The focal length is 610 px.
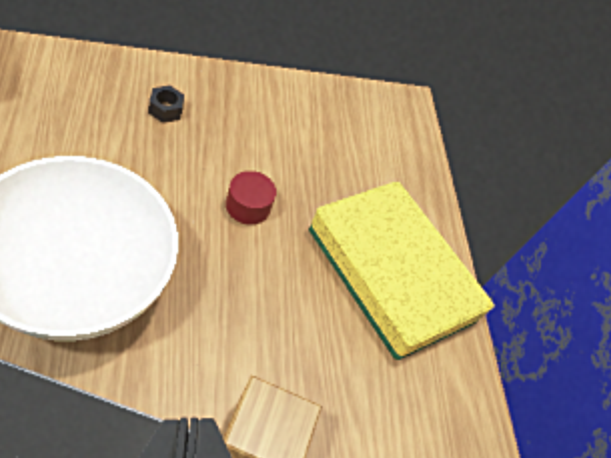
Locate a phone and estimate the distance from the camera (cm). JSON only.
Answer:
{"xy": [33, 447], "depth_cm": 30.6}

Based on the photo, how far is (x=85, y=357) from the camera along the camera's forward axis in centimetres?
35.1

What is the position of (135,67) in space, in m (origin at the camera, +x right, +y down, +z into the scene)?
(-0.142, -0.134, 0.504)

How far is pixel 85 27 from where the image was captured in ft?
4.698

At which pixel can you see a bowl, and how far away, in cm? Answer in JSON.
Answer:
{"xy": [67, 247], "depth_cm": 38.6}

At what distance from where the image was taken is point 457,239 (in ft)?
1.584

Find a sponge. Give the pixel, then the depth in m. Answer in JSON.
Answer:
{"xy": [399, 269], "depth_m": 0.418}

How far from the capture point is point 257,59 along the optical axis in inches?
59.67

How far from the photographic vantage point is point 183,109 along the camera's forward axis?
0.490 meters

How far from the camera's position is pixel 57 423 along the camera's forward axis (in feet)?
1.040

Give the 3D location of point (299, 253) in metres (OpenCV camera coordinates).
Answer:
(-0.005, 0.017, 0.437)

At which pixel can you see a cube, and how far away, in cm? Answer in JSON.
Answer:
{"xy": [271, 435], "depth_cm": 31.2}

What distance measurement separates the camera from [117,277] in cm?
38.3

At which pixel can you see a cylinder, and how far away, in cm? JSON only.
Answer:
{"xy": [251, 197], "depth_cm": 42.9}

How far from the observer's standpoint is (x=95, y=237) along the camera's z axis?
0.396m
